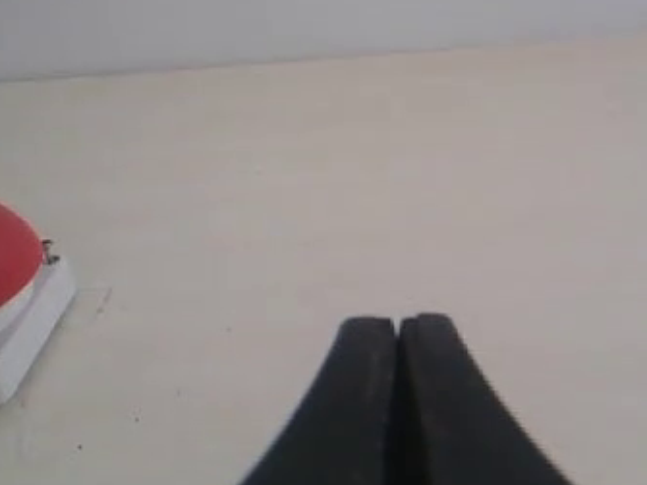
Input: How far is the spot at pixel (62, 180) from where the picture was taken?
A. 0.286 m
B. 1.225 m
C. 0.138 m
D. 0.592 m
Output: D. 0.592 m
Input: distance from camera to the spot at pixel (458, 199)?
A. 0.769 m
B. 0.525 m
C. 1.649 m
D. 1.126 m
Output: B. 0.525 m
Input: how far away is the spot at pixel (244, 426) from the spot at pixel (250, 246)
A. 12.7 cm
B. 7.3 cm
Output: A. 12.7 cm
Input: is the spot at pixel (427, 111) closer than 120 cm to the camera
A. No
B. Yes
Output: B. Yes
